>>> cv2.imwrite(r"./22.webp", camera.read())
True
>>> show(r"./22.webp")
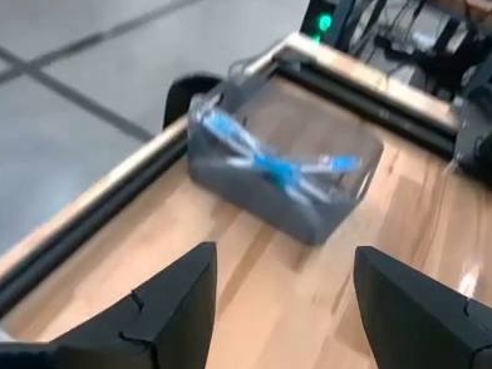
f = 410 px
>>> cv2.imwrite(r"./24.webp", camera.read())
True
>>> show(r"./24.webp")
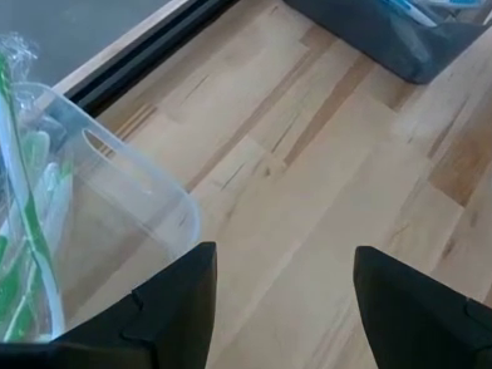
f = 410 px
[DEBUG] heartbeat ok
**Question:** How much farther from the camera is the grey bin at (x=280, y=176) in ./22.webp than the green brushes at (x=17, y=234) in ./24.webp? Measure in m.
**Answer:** 0.224 m

